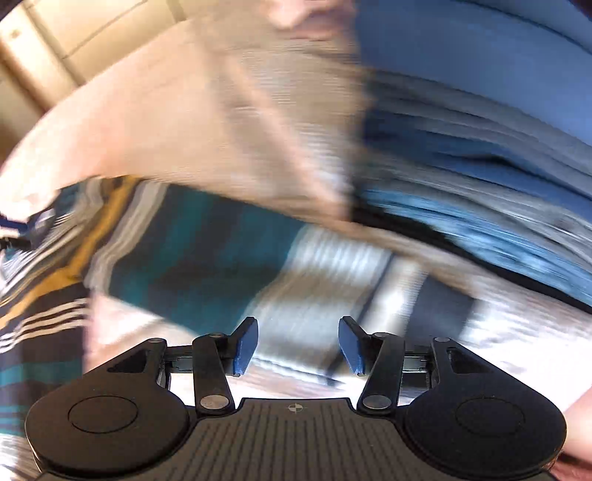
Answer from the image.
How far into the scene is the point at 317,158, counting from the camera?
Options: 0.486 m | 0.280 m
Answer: 0.280 m
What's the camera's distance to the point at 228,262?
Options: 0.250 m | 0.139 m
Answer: 0.250 m
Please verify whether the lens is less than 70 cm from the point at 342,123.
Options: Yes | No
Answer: Yes
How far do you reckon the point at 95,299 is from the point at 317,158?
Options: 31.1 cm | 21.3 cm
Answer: 31.1 cm
